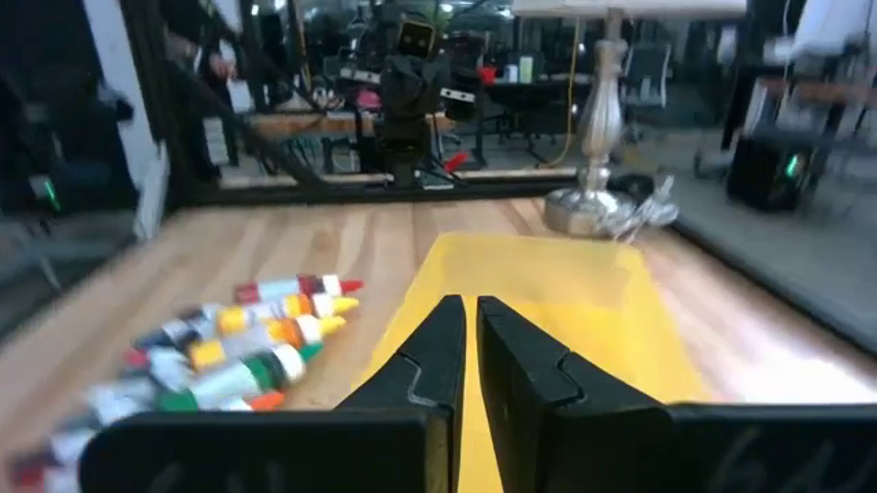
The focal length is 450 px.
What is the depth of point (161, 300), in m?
0.46
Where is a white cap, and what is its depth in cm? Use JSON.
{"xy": [284, 351], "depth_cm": 33.2}
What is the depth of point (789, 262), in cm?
236.1
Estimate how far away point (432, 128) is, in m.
0.71
